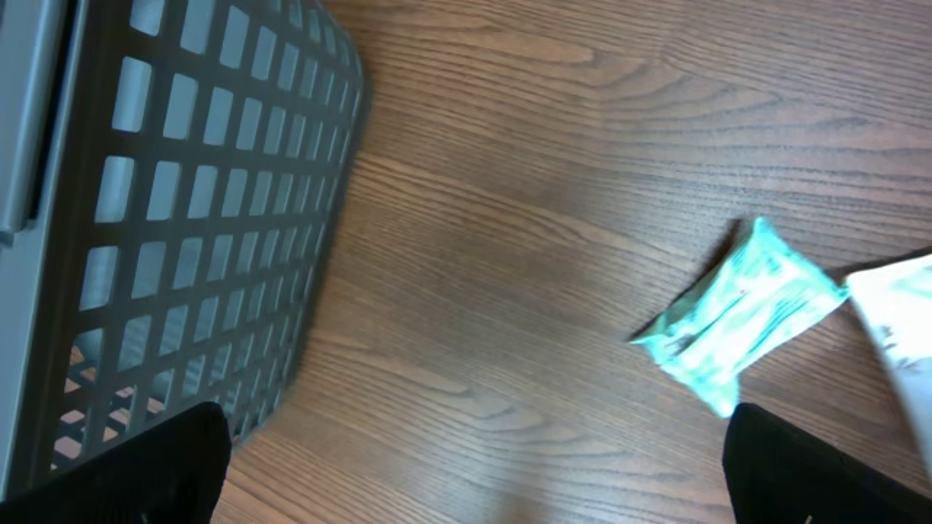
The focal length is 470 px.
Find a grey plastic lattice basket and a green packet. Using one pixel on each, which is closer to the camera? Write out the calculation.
Grey plastic lattice basket: pixel (163, 255), depth ≈ 21.3 cm
Green packet: pixel (765, 296), depth ≈ 31.7 cm
Compare the depths: 21.3 < 31.7
Closer to the camera: grey plastic lattice basket
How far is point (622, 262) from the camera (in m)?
0.362
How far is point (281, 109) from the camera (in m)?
0.266
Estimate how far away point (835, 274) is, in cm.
32.8
